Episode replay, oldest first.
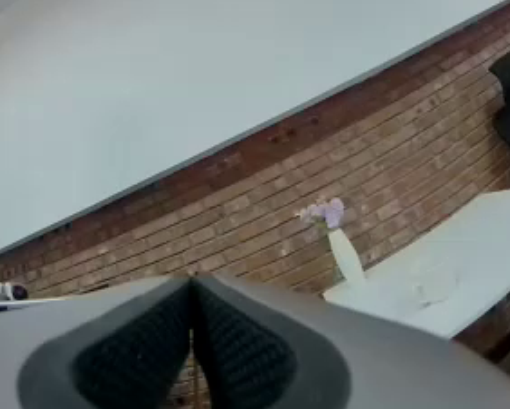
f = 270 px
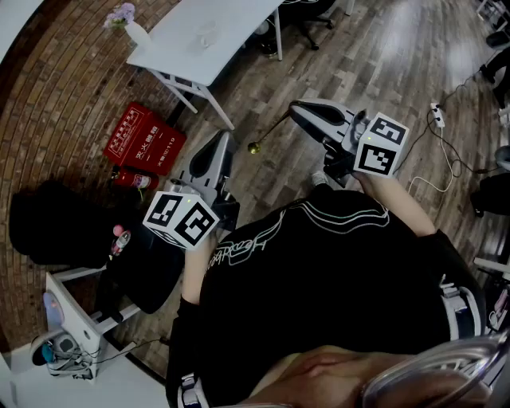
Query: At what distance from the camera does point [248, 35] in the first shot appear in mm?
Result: 1038 millimeters.
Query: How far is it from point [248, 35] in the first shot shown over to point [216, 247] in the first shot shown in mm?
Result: 921 millimeters.
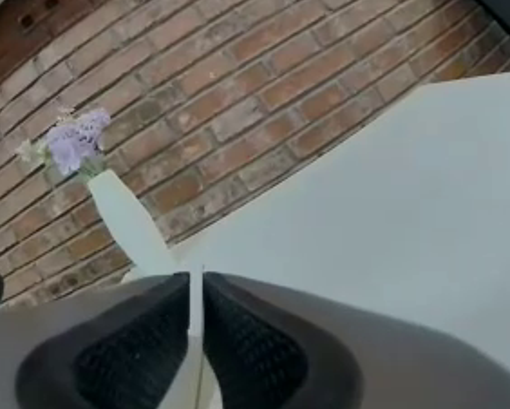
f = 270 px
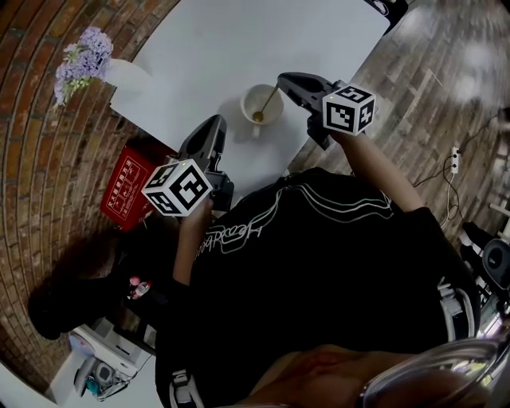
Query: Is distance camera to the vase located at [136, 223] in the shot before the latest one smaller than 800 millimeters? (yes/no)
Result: Yes.
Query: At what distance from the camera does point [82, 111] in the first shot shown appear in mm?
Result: 1052 millimeters.
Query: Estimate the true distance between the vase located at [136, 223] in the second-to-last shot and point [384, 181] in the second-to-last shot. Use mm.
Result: 396 millimeters.
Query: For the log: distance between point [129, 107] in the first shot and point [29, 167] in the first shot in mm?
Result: 621 millimeters.
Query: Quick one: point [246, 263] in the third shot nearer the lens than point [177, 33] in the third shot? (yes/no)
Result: Yes.
